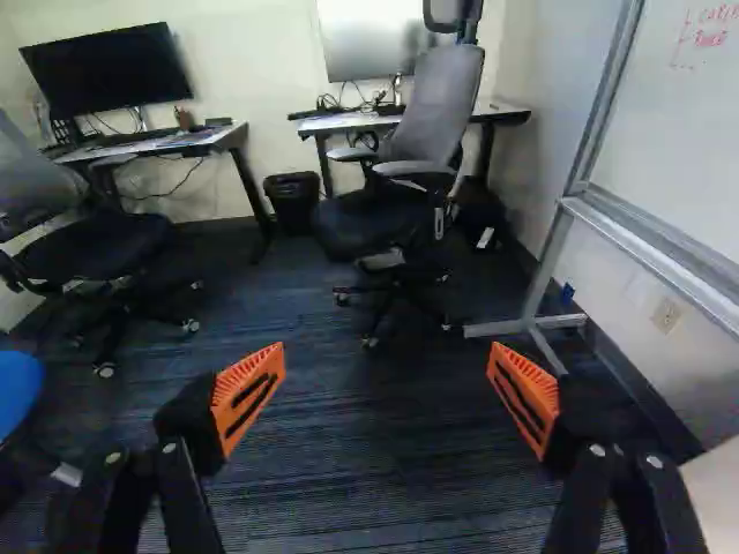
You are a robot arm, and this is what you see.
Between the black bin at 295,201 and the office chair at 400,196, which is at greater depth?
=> the black bin
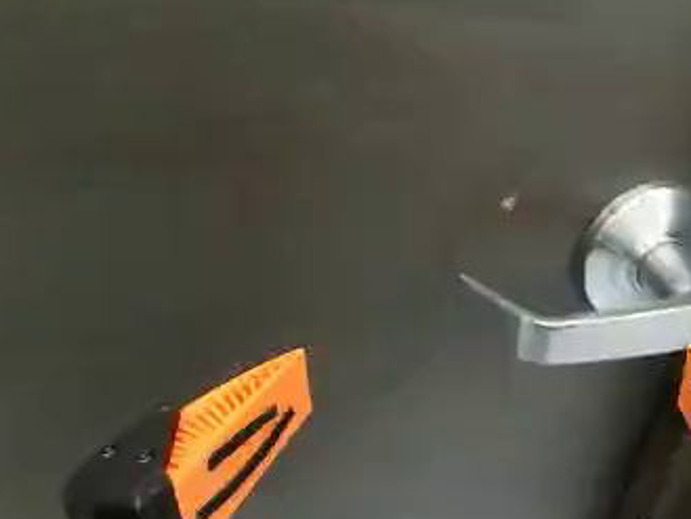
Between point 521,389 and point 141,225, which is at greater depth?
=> point 521,389
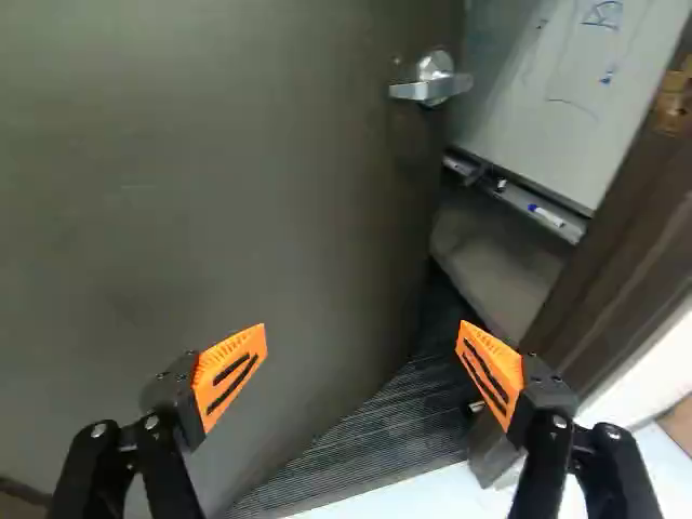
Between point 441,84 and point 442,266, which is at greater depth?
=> point 442,266
